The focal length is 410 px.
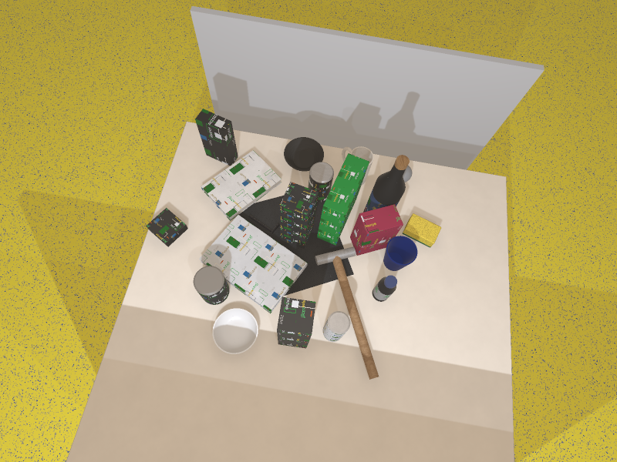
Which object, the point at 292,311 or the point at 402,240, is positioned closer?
the point at 292,311

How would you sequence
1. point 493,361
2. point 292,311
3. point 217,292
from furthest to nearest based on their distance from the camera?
point 493,361 > point 217,292 > point 292,311

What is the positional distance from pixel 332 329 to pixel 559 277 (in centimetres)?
137.3

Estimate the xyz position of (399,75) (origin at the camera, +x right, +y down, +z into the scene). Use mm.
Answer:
(285, -490, 1278)

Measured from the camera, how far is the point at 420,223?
1.152 m

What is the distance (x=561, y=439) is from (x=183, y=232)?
1582 mm

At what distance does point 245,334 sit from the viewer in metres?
1.038

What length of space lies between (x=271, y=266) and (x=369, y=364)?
35.5 centimetres

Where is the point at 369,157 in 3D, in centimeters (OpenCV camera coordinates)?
(17.5, -21.0, 116.3)

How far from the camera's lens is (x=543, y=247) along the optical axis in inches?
73.08

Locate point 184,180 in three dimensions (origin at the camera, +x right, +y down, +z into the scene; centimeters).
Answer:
(-36.7, -15.0, 120.5)

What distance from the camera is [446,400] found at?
100.7cm

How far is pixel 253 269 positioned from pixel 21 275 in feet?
3.914

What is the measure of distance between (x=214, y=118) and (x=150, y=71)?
1306 mm

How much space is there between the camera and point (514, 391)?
1605 millimetres

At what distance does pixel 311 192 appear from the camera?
0.963m

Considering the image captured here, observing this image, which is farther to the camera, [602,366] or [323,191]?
[602,366]

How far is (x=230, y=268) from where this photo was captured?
108.4cm

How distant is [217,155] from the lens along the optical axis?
120.9 cm

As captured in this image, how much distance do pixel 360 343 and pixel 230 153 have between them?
0.640 meters

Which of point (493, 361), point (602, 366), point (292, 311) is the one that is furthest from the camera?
point (602, 366)

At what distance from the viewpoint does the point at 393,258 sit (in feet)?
3.745
